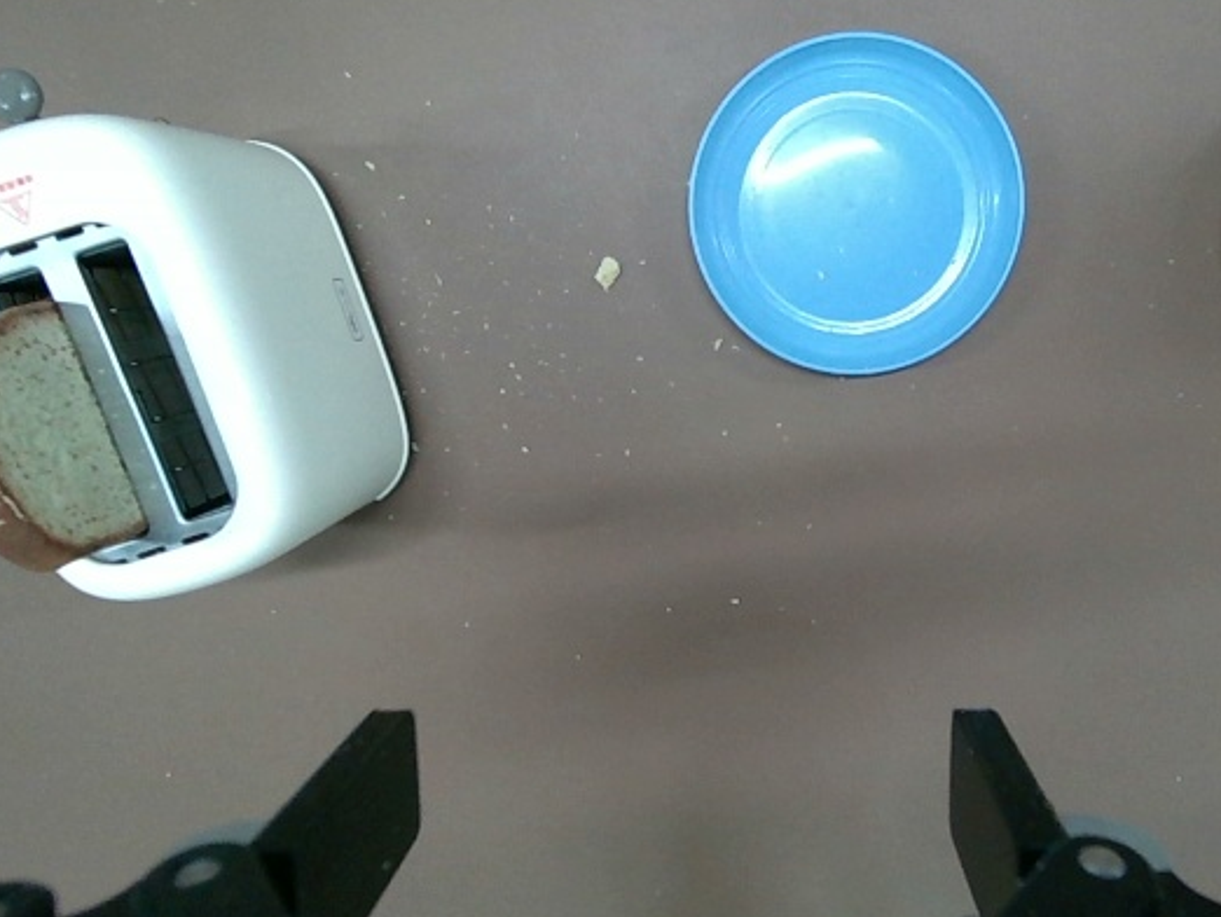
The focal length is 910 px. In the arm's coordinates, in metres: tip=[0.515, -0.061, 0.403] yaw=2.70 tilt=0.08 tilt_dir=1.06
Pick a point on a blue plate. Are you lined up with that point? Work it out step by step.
Blue plate: at (859, 171)
Where the gripper would land: (731, 380)
Gap right in the image: about 0.079 m
Gap up in the image: about 0.126 m
Image right, in the arm's axes = (cos(yaw), sin(yaw)) = (cos(2.70), sin(2.70)) = (-0.904, 0.427)
Image up, in the arm's axes = (-sin(yaw), cos(yaw)) = (-0.427, -0.904)
Move = gap right * image right + gap up * image up = 0.079 * (-0.904, 0.427) + 0.126 * (-0.427, -0.904) = (-0.125, -0.080) m
Target = tip + move = (0.515, -0.061) + (-0.125, -0.080) = (0.390, -0.141) m
Length of the move = sqrt((-0.125)^2 + (-0.080)^2) = 0.148 m
Lined up (within 0.02 m)? 0.148 >= 0.02, so no
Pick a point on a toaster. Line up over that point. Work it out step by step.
Toaster: at (188, 249)
Where the gripper would land: (731, 380)
Gap right in the image: about -0.238 m
Gap up in the image: about 0.088 m
Image right, in the arm's axes = (cos(yaw), sin(yaw)) = (cos(2.70), sin(2.70)) = (-0.904, 0.427)
Image up, in the arm's axes = (-sin(yaw), cos(yaw)) = (-0.427, -0.904)
Move = gap right * image right + gap up * image up = -0.238 * (-0.904, 0.427) + 0.088 * (-0.427, -0.904) = (0.178, -0.181) m
Target = tip + move = (0.515, -0.061) + (0.178, -0.181) = (0.693, -0.242) m
Length of the move = sqrt(0.178^2 + (-0.181)^2) = 0.254 m
Lined up before moving (within 0.02 m)? 0.254 >= 0.02, so no
